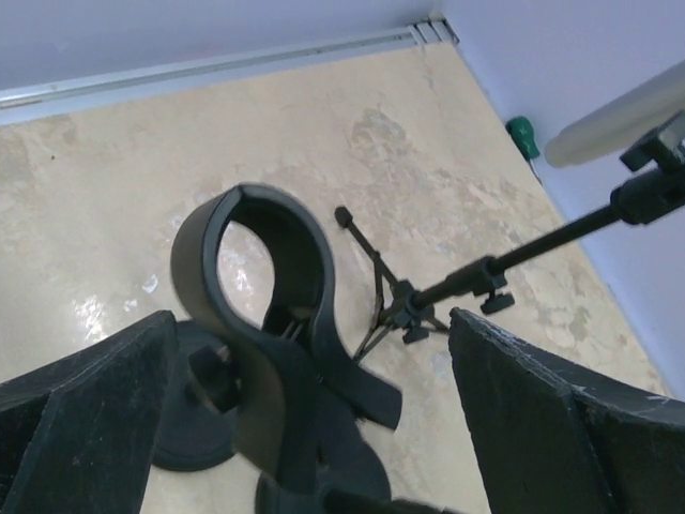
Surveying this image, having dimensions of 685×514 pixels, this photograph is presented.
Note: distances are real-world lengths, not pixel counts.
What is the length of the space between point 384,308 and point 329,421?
248 mm

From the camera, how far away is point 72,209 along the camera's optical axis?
351mm

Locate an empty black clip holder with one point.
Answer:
(265, 281)

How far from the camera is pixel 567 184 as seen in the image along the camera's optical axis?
621mm

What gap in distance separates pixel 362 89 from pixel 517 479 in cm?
49.5

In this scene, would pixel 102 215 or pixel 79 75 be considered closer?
pixel 102 215

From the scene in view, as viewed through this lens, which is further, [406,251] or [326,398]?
[406,251]

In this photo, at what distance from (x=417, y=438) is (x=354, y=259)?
6.73 inches

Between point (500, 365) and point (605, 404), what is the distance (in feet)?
0.12

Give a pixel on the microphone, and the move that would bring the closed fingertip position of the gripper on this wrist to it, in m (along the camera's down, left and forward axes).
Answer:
[623, 108], offset (-0.117, -0.179, 0.141)

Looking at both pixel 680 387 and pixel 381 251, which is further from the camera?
pixel 680 387

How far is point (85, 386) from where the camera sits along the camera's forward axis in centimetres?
8.6

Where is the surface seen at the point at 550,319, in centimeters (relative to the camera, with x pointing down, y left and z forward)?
(7.1, -23.4, 53.5)

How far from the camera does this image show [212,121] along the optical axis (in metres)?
0.43

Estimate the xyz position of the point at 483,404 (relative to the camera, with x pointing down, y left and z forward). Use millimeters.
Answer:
(38, -36, 122)

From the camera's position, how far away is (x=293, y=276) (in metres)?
0.16

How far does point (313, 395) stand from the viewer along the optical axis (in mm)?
152

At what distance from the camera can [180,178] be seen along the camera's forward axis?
40.0 cm

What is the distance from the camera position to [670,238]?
550 mm
